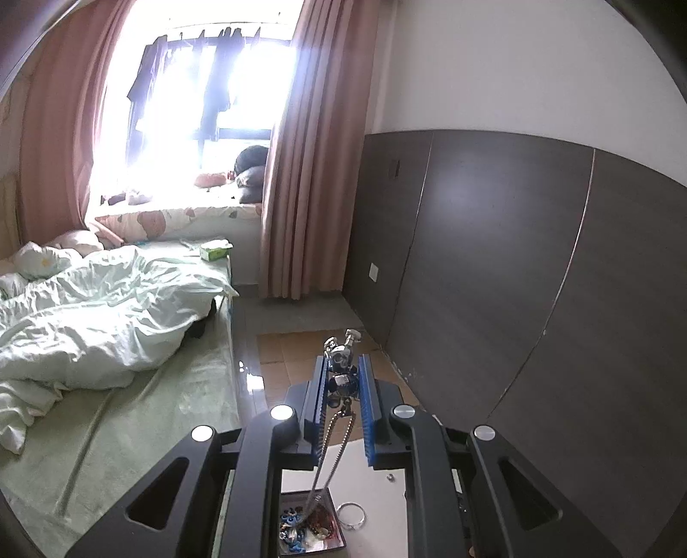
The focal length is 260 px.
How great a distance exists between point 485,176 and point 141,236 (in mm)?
1884

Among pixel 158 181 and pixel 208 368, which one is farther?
pixel 158 181

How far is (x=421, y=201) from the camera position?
1.121m

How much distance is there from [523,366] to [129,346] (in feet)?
3.779

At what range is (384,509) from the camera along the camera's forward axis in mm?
365

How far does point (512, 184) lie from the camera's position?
0.668 metres

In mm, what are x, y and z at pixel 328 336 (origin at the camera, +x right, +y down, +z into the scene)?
(-93, 256, 1566)

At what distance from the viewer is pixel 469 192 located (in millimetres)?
852

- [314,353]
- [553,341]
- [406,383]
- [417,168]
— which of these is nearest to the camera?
[553,341]

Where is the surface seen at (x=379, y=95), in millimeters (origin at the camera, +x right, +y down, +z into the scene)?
(234, -1290, 1348)

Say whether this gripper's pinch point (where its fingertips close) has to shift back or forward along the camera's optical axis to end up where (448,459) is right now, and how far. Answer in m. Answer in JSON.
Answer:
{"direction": "back", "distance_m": 0.075}

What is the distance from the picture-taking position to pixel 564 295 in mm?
540

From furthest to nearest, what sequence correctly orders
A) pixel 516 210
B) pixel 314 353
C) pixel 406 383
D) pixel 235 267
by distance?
pixel 235 267 → pixel 314 353 → pixel 406 383 → pixel 516 210

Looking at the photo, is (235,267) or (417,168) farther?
(235,267)

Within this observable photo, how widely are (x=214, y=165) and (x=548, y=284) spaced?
2.606 meters

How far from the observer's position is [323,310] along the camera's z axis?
1808mm

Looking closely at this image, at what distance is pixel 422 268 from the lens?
1149 mm

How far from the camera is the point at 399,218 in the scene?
127.9 cm

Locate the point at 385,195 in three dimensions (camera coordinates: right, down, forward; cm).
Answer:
(23.3, -54.4, 138.4)

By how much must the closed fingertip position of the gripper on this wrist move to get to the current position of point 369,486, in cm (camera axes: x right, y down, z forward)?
(4.9, 33.9, 28.0)

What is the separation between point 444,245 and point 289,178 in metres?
0.960

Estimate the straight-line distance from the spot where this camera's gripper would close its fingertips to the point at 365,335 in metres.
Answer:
1.527

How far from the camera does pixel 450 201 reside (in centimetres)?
94.8

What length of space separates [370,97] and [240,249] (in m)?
1.385

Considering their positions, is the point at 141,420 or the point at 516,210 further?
the point at 516,210

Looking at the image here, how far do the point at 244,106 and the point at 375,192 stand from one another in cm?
156.5

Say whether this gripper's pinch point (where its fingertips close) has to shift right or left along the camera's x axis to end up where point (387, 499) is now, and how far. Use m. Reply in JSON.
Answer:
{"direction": "right", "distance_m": 0.083}
